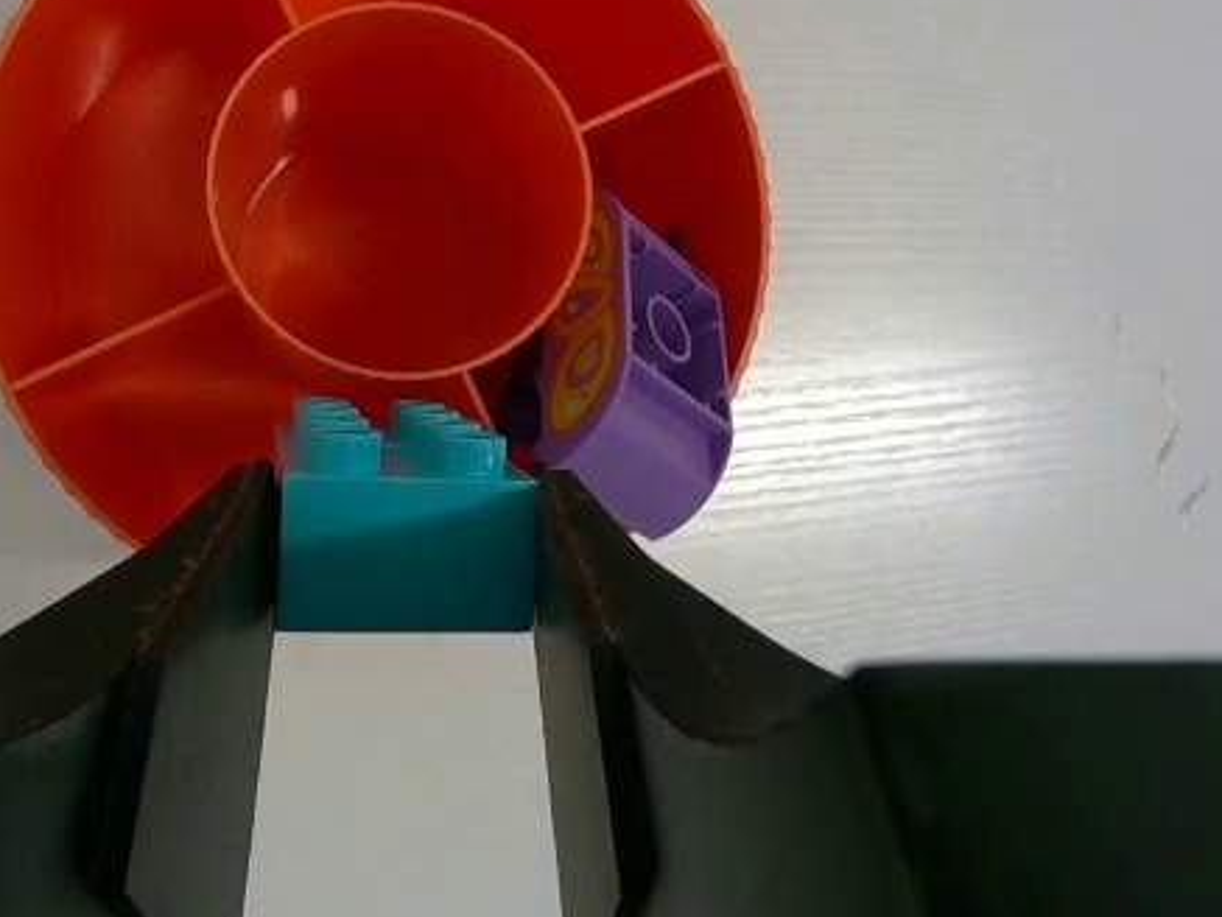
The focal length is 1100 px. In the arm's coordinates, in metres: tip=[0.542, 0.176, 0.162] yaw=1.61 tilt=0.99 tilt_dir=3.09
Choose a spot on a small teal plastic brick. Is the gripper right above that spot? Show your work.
Small teal plastic brick: at (409, 526)
Spot straight below the gripper: (405, 495)
Error right in the image ≈ -0.001 m
Error up in the image ≈ -0.004 m
Image right, in the arm's axes = (cos(yaw), sin(yaw)) = (cos(1.61), sin(1.61)) = (-0.039, 0.999)
Image up, in the arm's axes = (-sin(yaw), cos(yaw)) = (-0.999, -0.039)
Move = error right × image right + error up × image up = -0.001 × (-0.039, 0.999) + (-0.004) × (-0.999, -0.039) = (0.004, -0.001) m
Target = tip + move = (0.542, 0.176) + (0.004, -0.001) = (0.546, 0.175) m
Length of the move = √(0.004² + (-0.001)²) = 0.004 m
Lined up (within 0.02 m)? 0.004 < 0.02, so yes
